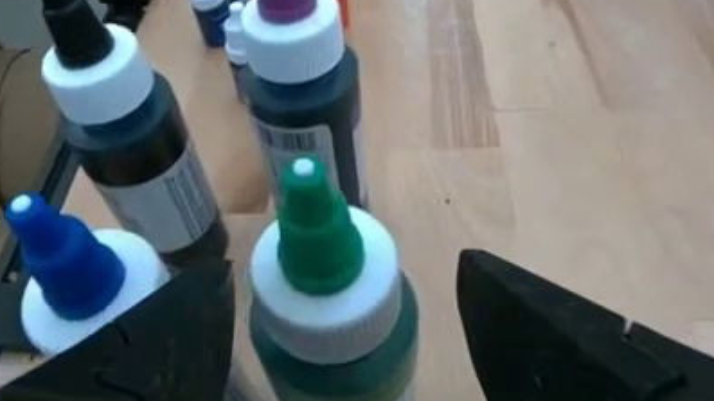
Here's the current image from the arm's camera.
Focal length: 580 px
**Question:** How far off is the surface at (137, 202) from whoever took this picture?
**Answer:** 17 cm.

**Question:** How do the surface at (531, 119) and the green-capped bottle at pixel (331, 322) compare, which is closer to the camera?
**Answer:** The green-capped bottle at pixel (331, 322).

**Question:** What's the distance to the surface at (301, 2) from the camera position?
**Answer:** 14 cm.

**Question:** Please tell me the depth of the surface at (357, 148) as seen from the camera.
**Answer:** 18 cm.

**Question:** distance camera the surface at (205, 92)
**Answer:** 28 cm.

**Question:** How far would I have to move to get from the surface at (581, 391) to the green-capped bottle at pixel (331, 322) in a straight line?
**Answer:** 4 cm.

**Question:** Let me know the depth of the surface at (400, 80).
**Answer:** 27 cm.

